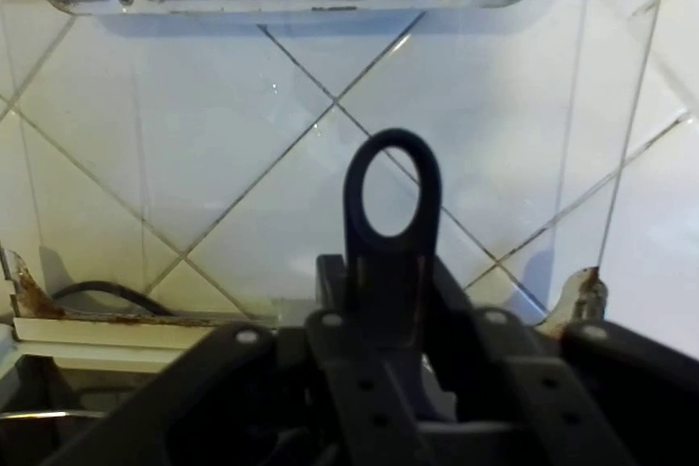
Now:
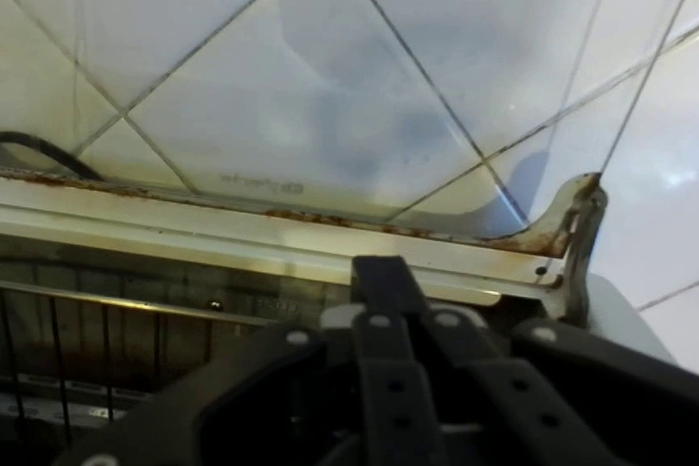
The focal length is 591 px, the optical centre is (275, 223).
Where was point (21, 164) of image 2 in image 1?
[102, 307]
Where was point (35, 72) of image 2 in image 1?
[111, 232]
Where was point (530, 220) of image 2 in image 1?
[549, 311]
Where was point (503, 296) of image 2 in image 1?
hidden
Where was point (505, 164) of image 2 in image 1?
[517, 264]
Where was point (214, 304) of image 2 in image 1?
hidden
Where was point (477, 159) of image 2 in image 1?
[491, 261]
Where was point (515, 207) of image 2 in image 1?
[534, 300]
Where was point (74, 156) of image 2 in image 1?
[145, 296]
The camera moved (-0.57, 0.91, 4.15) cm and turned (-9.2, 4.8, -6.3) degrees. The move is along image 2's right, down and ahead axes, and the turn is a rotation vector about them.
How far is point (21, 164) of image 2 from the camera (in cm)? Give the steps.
In image 1: (102, 307)
Lens distortion: small
Corrected for the turn = (102, 307) rotated by (9.2, -4.8, 6.3) degrees = (45, 190)
Disparity in y = 190 - 164 = 26 px
Pixels from centre = 190 - 223 = -33 px
Depth = (focal length · move down - pixels from centre · move ahead) / disparity = (591 · 0.91 - (-33) · 4.15) / 26 = (537.81 - (-136.95)) / 26 = 674.76 / 26 = 26.0 cm
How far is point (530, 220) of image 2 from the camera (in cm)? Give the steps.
In image 1: (549, 311)
Lens distortion: small
Corrected for the turn = (549, 311) rotated by (9.2, -4.8, 6.3) degrees = (482, 240)
Disparity in x = 482 - 530 = -48 px
Pixels from centre = 482 - 275 = 207 px
Depth = (focal length · move right - pixels from centre · move ahead) / disparity = (591 · (-0.57) - 207 · 4.15) / (-48) = (-336.87 - 859.05) / (-48) = -1195.92 / (-48) = 24.9 cm
